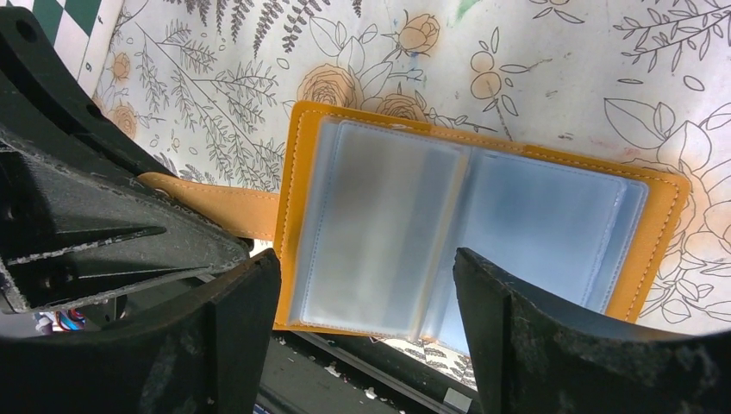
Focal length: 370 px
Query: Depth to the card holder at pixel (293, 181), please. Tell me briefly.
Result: I'd say 15.2 centimeters.
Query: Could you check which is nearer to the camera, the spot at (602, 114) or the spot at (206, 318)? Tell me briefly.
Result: Looks like the spot at (206, 318).
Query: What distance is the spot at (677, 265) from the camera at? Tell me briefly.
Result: Close to 14.0 centimeters.
